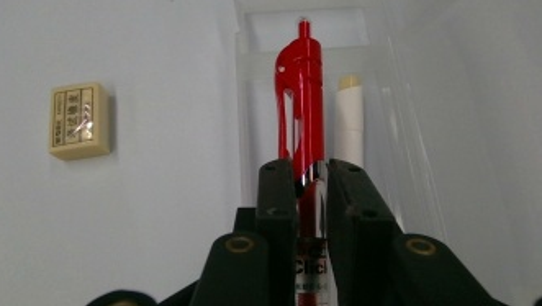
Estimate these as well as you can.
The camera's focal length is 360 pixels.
[request] Compare the red pen at [300, 105] with the case lid at [500, 113]: which one is closer to the camera?
[1] the case lid [2] the red pen
[reply] [2]
[request] How distant is the red pen at [300, 105] from the case lid at [500, 113]?
[1] 0.083 m [2] 0.035 m [3] 0.129 m [4] 0.054 m
[reply] [3]
[request] Range to the white stick at [349, 130]?
[1] 0.244 m [2] 0.158 m
[reply] [2]
[request] How much farther from the camera is the small cream eraser at [79, 120] than the point at [221, 251]?
[1] 0.046 m [2] 0.022 m [3] 0.011 m [4] 0.096 m
[reply] [4]
[request] camera distance: the point at [320, 23] less than the white table at [9, 252]?
[1] Yes [2] No
[reply] [2]
[request] Which one is less deep in the scene, the point at [161, 58] or the point at [401, 303]?
[1] the point at [401, 303] [2] the point at [161, 58]
[reply] [1]
